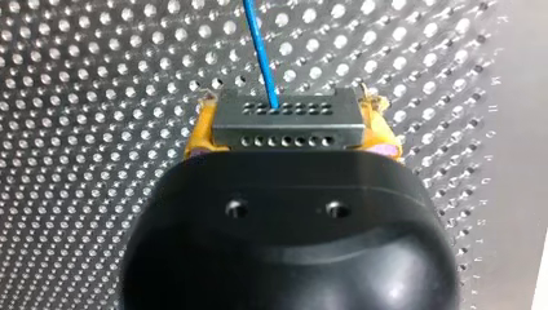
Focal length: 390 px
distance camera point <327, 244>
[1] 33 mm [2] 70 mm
[2]
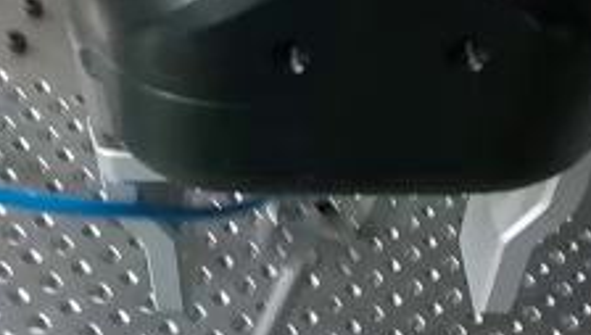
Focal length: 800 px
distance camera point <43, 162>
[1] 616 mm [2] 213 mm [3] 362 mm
[3]
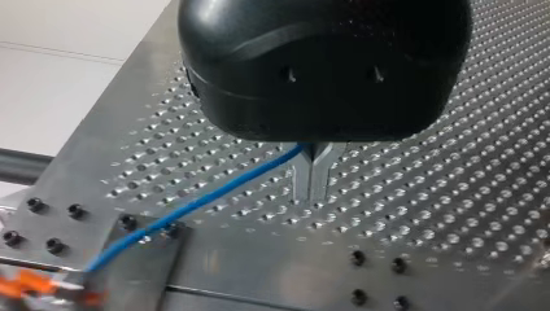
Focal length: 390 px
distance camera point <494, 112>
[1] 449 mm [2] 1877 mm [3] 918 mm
[1]
